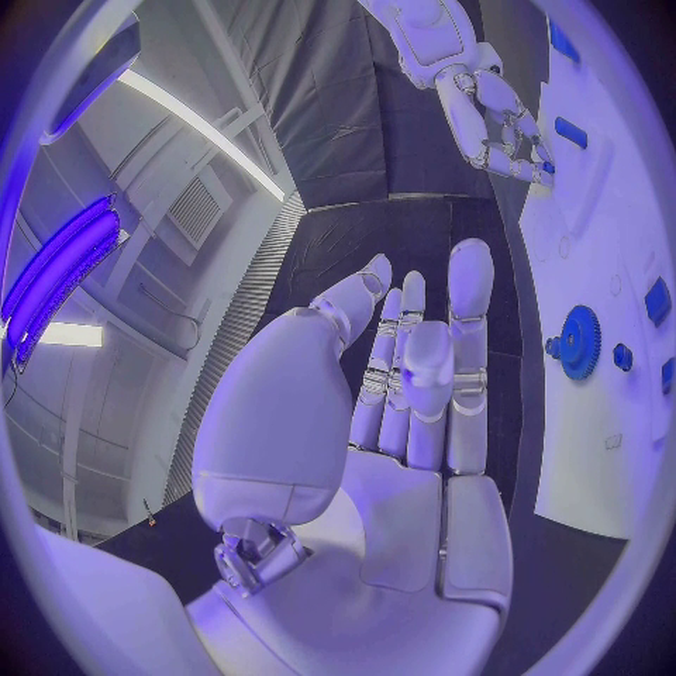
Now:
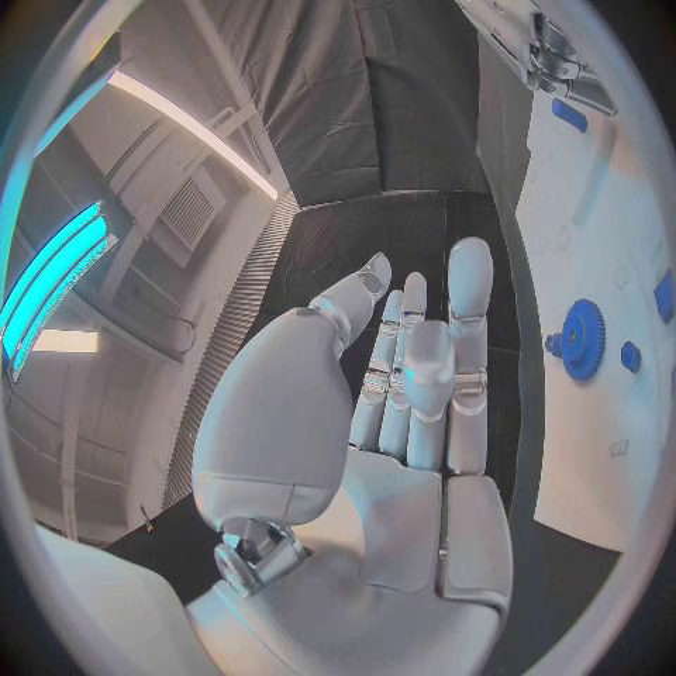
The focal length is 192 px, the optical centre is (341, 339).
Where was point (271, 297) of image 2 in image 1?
[276, 297]
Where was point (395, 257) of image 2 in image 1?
[399, 259]
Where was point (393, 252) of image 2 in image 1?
[399, 256]
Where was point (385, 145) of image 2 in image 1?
[391, 150]
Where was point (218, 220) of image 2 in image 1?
[225, 219]
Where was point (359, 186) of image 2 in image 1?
[366, 189]
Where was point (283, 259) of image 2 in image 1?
[289, 260]
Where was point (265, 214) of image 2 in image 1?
[271, 215]
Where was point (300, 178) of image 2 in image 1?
[307, 180]
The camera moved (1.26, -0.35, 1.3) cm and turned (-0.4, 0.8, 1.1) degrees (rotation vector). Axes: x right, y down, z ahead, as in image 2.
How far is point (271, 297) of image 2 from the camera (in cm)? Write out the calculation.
In image 1: (276, 297)
Lens distortion: too large to triangulate
Estimated depth: about 114.6 cm
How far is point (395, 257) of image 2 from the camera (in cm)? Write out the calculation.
In image 1: (399, 259)
Lens distortion: too large to triangulate
Estimated depth: about 91.1 cm
